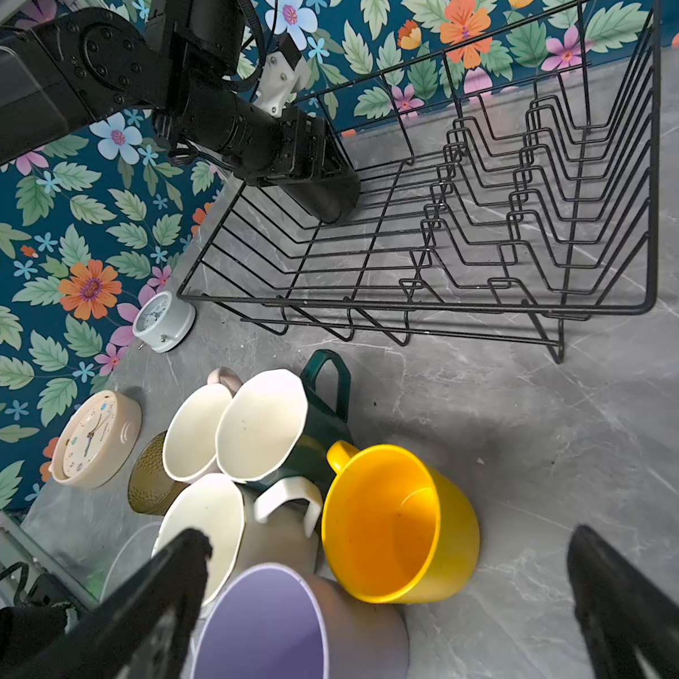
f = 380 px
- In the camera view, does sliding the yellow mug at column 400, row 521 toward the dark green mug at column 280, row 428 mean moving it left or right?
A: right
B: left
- B
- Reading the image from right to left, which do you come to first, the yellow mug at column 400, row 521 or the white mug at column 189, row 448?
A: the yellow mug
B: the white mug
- A
